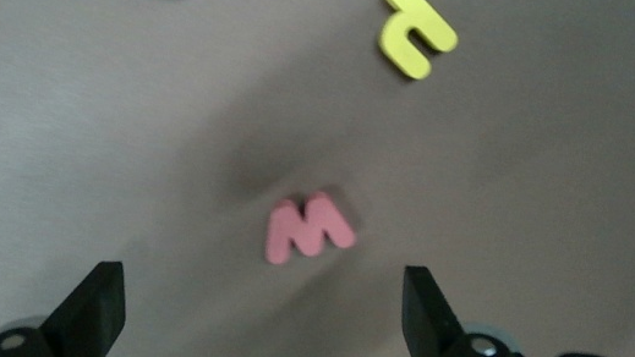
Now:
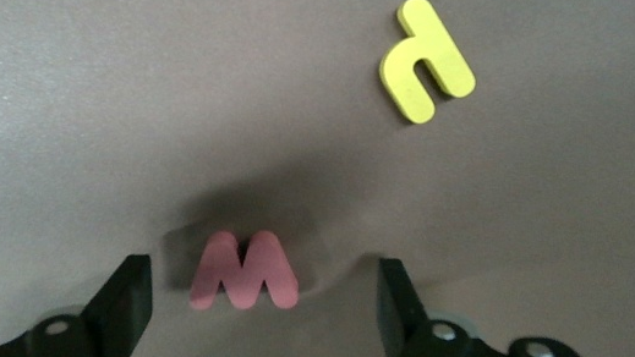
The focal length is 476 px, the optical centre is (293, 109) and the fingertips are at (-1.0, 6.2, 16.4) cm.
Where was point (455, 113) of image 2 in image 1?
[445, 63]
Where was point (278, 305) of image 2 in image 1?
[340, 245]
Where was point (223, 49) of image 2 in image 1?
[250, 53]
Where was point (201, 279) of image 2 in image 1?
[273, 240]
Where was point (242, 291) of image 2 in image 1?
[309, 241]
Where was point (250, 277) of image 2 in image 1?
[313, 229]
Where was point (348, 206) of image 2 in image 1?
[376, 155]
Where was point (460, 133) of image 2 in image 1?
[452, 78]
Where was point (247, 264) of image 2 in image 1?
[308, 220]
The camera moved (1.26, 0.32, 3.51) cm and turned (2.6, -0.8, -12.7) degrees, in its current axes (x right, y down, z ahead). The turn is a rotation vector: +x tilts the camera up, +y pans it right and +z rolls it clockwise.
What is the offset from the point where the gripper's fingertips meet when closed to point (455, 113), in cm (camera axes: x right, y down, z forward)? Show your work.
In image 1: (445, 63)
Lens distortion: small
Corrected for the turn = (445, 63) rotated by (-2.6, 0.8, 12.7) degrees = (456, 120)
Parallax in y = 120 - 113 = 7 px, too small to triangulate
Depth ≈ 15.1 cm
Right of the camera = (x - centre x) × depth / focal length = (455 - 293) × 15.1 / 476 = 5.1 cm
Down from the camera = (y - centre y) × depth / focal length = (113 - 109) × 15.1 / 476 = 0.1 cm
Offset = (right, down, depth) - fingertips = (5.1, 0.1, 15.1) - (-1.0, 6.2, 16.4) = (6.1, -6.1, -1.3) cm
Between the fingers? no
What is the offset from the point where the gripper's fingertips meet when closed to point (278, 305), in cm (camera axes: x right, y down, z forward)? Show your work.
In image 1: (340, 245)
Lens distortion: small
Corrected for the turn = (340, 245) rotated by (-2.6, 0.8, 12.7) degrees = (313, 277)
Parallax in x = 313 - 278 = 35 px
Pixels from centre = 313 - 293 = 20 px
Depth = (focal length × move right - pixels from centre × move ahead) / parallax = (476 × 1.26 - 20 × 3.51) / 35 = (599.76 - 70.2) / 35 = 529.56 / 35 = 15.1 cm
Right of the camera = (x - centre x) × depth / focal length = (278 - 293) × 15.1 / 476 = -0.5 cm
Down from the camera = (y - centre y) × depth / focal length = (305 - 109) × 15.1 / 476 = 6.2 cm
Offset = (right, down, depth) - fingertips = (-0.5, 6.2, 15.1) - (-1.0, 6.2, 16.4) = (0.5, 0.0, -1.3) cm
Between the fingers? yes
